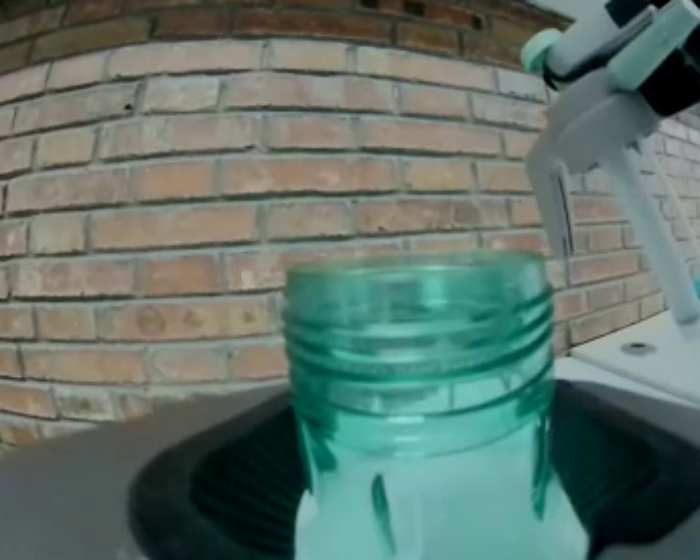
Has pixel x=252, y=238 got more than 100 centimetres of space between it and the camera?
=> No
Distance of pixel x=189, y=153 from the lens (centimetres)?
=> 37.9 centimetres.
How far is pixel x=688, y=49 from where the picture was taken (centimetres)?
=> Roughly 8.5 centimetres.
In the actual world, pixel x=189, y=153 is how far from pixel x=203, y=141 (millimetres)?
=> I'd say 24 millimetres.
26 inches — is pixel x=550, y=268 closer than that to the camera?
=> Yes
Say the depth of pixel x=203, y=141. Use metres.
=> Maybe 0.378 metres.
